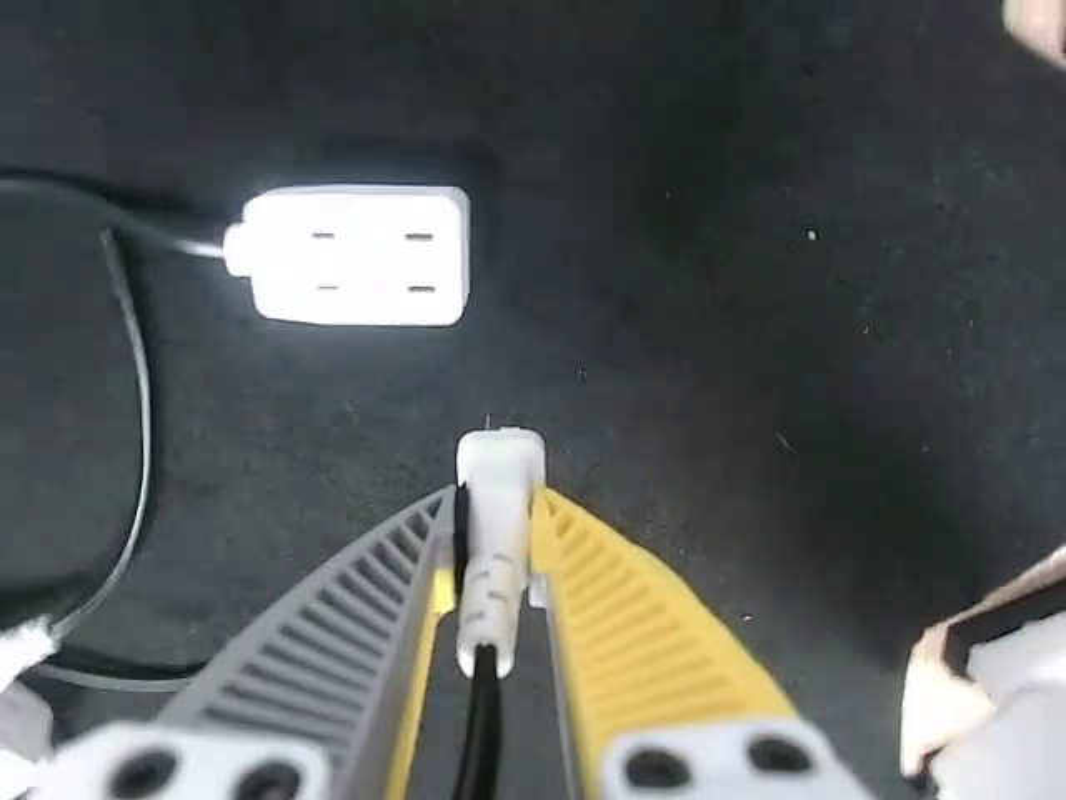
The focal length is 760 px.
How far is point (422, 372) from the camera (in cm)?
20.4
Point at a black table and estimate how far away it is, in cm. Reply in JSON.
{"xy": [798, 250], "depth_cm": 18.6}
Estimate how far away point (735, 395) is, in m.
0.201
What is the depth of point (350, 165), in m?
0.184
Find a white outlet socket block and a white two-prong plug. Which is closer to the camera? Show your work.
White outlet socket block: at (352, 254), depth ≈ 17.0 cm
White two-prong plug: at (498, 542), depth ≈ 12.1 cm
Depths: 12.1 < 17.0
Closer to the camera: white two-prong plug
